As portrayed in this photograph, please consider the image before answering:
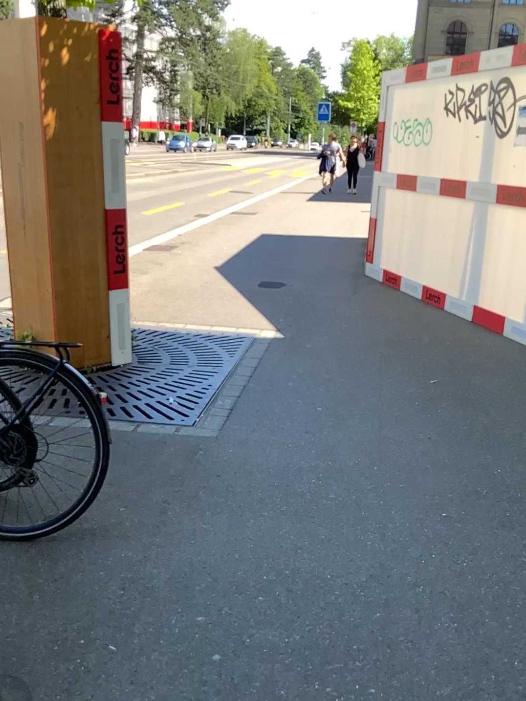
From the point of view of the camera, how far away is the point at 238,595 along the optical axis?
2.51m

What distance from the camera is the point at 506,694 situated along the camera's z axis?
2.05 m

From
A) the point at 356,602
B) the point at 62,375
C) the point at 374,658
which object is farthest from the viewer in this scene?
the point at 62,375

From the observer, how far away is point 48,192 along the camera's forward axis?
4700 mm

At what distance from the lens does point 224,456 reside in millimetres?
3632

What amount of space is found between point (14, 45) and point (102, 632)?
3.52m

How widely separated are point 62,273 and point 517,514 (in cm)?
303

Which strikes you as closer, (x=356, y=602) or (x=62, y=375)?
(x=356, y=602)

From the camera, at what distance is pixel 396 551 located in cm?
280

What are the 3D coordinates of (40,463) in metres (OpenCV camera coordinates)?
(-0.92, 0.47, 3.25)

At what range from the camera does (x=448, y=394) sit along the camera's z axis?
4563 millimetres

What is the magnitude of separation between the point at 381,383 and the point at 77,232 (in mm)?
2033

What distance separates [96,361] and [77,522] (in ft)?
7.18

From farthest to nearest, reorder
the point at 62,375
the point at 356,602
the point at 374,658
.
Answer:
the point at 62,375 → the point at 356,602 → the point at 374,658

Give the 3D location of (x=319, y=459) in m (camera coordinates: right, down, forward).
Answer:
(0.26, 0.51, 3.61)

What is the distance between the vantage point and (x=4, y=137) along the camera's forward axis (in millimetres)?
4743

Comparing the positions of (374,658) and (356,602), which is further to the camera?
(356,602)

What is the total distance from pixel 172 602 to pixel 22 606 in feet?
1.53

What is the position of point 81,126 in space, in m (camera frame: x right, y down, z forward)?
(-1.03, -1.27, 4.53)

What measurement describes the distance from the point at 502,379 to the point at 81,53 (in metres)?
3.14

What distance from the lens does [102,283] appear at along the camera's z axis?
196 inches

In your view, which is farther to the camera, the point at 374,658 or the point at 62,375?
the point at 62,375

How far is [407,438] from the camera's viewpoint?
3891mm
